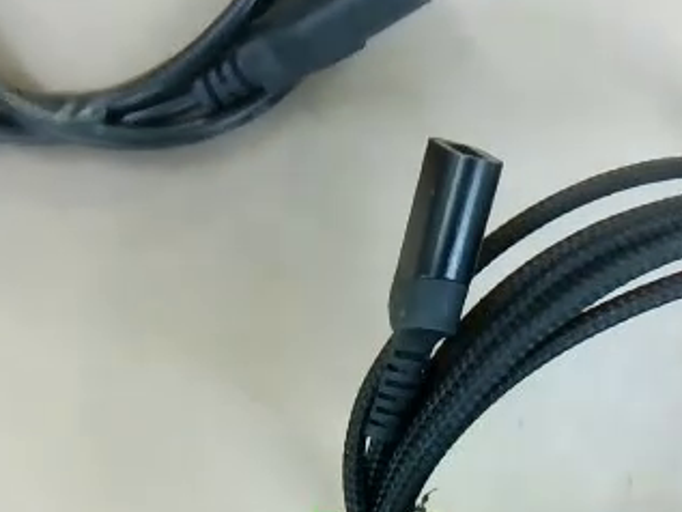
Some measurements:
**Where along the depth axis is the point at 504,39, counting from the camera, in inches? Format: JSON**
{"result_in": 7.8}

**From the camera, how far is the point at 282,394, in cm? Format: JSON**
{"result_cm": 22.1}

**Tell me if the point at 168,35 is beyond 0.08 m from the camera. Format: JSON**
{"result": true}

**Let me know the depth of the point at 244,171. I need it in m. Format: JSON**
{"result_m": 0.207}

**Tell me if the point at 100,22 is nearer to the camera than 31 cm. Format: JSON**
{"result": true}

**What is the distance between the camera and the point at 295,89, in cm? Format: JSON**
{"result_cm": 20.2}

